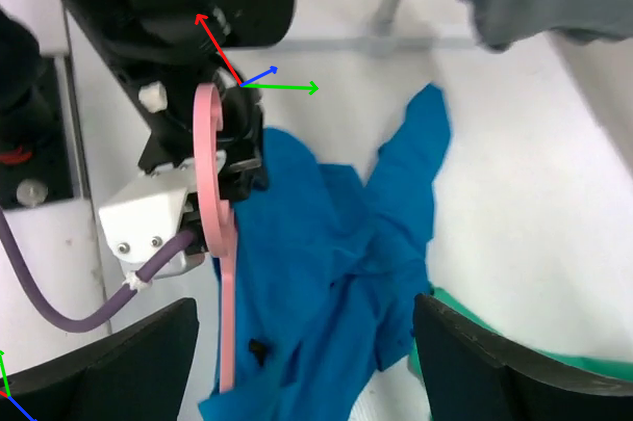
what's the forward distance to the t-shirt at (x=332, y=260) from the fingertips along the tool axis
about 172 mm
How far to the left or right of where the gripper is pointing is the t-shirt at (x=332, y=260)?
right 19 mm
